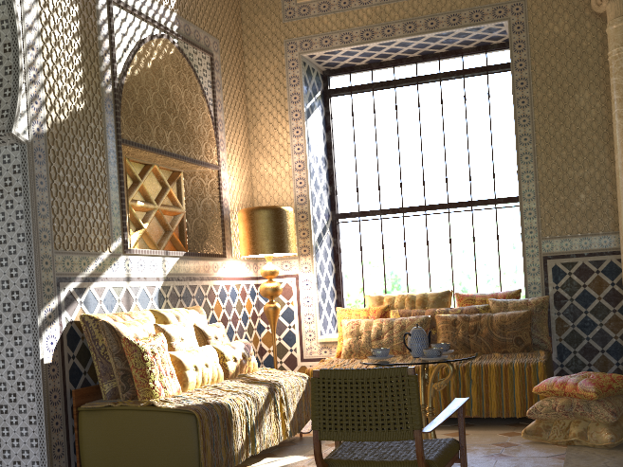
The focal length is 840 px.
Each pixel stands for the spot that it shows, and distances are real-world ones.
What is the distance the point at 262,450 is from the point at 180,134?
3.96 m

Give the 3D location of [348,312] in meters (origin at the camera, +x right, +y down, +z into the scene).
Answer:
(0.49, 1.04, 11.01)

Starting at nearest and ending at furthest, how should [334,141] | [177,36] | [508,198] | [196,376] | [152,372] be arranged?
[152,372]
[196,376]
[177,36]
[508,198]
[334,141]

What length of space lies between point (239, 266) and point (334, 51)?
3254 mm

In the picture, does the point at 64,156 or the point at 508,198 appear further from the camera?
the point at 508,198

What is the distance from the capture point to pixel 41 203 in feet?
24.3

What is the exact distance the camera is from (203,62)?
35.6 ft

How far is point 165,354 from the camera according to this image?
778 cm

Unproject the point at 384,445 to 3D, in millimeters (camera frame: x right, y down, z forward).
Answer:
(466, 1353, 5270)

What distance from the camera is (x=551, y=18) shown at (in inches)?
424

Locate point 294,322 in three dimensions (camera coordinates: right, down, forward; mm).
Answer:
(-239, 1250, 11704)

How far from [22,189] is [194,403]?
7.79 feet

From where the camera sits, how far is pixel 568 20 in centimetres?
1072

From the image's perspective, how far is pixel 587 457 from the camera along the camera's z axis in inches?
298

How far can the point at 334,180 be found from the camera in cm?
1262

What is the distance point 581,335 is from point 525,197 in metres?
1.88

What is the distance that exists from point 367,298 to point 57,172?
4.89 metres

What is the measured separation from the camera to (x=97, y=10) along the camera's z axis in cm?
859

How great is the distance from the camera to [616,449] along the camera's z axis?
784 cm

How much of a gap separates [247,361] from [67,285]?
2.47 meters

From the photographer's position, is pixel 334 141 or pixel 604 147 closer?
pixel 604 147

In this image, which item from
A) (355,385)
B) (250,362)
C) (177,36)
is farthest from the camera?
(177,36)

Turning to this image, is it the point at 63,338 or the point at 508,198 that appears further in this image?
the point at 508,198
